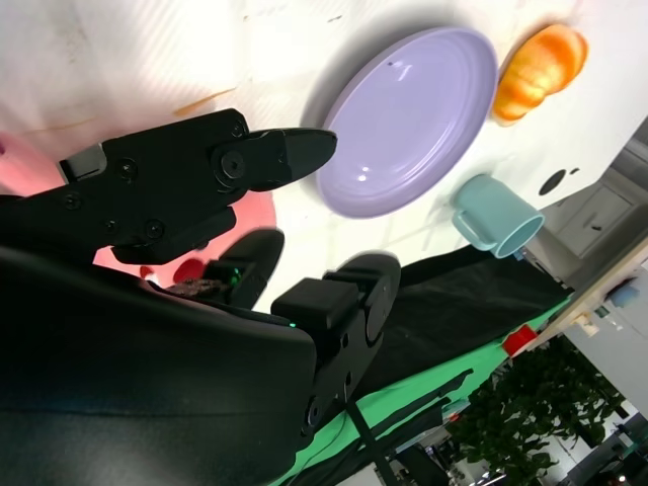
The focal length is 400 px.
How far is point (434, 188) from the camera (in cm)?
50.3
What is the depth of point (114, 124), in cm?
24.8
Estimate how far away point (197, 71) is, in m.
0.25
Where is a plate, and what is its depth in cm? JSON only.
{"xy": [406, 118], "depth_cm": 37.3}
